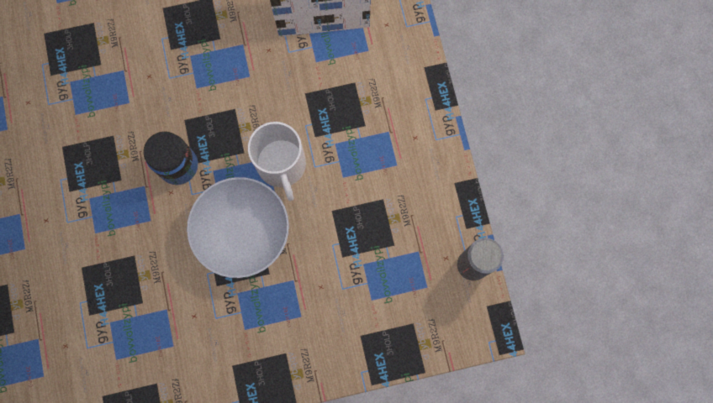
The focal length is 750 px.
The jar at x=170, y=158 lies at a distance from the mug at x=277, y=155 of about 0.19 m.
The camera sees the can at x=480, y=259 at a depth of 1.11 m.
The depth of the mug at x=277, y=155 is 1.28 m.
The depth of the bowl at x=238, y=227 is 1.25 m.
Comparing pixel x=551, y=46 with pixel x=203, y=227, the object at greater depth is pixel x=551, y=46.
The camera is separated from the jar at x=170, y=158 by 1.17 m.
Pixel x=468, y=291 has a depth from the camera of 1.23 m.
